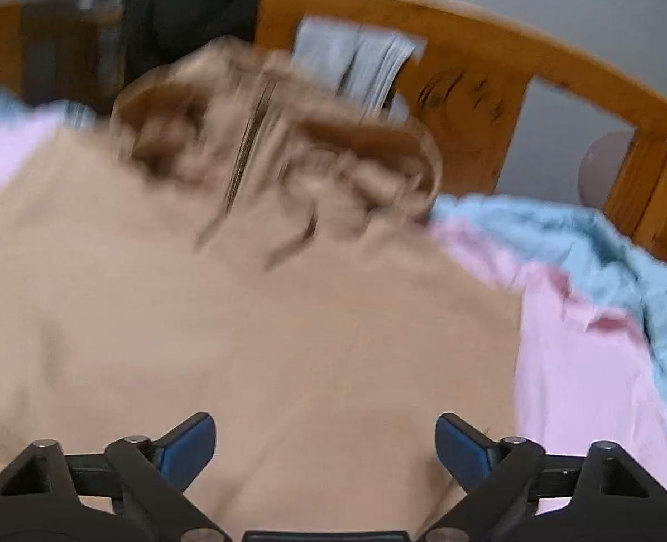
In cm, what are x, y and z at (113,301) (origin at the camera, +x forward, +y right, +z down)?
(25.0, -14.7, 1.7)

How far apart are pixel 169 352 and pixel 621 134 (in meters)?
2.001

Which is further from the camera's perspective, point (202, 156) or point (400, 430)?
point (202, 156)

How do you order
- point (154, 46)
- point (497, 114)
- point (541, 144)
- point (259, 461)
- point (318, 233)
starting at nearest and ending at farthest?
1. point (259, 461)
2. point (318, 233)
3. point (497, 114)
4. point (154, 46)
5. point (541, 144)

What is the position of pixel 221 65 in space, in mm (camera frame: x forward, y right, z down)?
(402, -118, -225)

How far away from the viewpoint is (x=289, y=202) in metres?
0.361

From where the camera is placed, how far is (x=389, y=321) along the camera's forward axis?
0.922 ft

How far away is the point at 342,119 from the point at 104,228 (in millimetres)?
236

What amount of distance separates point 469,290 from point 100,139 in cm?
40.6

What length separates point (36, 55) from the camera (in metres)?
0.565

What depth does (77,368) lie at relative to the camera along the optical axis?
0.202 m

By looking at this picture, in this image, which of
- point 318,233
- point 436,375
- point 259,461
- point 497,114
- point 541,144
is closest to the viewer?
point 259,461

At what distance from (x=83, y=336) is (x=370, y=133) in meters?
0.304

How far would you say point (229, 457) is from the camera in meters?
0.182

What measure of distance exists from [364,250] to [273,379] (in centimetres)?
15.0

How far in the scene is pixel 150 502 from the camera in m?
0.059

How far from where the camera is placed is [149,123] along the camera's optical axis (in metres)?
0.378

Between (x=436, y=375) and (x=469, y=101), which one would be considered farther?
(x=469, y=101)

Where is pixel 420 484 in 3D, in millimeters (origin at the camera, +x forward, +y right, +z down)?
(182, 43, 104)

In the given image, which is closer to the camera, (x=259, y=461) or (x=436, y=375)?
(x=259, y=461)

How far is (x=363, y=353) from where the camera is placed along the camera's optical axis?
0.255 m

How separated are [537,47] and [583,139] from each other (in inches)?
63.44

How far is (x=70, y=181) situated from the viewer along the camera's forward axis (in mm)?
342
